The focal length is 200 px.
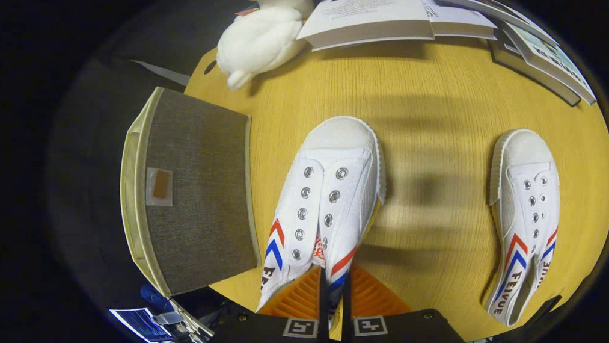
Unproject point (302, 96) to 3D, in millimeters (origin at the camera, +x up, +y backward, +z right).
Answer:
(117, -253, -6)

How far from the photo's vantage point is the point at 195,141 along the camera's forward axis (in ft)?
0.707

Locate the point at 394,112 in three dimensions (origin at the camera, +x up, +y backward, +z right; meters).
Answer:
(0.075, -0.190, 0.094)

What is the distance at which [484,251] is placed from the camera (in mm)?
123

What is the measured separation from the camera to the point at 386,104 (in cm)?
19.4

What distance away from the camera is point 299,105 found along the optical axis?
25.3 centimetres

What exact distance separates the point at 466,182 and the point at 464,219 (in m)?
0.044

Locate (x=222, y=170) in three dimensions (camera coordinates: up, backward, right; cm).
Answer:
(0.3, -25.1, -11.1)

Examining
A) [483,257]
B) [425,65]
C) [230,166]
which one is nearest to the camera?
[483,257]

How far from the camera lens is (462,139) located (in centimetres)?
15.0

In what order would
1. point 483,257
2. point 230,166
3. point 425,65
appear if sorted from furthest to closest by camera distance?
point 230,166 → point 425,65 → point 483,257

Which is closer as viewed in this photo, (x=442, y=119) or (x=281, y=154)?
(x=442, y=119)

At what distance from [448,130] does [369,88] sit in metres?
0.105

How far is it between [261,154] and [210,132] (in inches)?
3.24

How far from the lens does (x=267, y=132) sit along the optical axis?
10.92 inches

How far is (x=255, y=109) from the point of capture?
0.296m

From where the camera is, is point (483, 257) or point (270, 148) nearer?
point (483, 257)

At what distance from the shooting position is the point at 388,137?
0.191m

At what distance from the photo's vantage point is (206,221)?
217mm

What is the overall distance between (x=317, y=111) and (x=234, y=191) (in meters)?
0.165

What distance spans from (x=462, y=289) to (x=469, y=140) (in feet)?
0.634

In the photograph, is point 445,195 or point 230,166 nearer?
point 445,195

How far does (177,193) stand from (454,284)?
332 mm
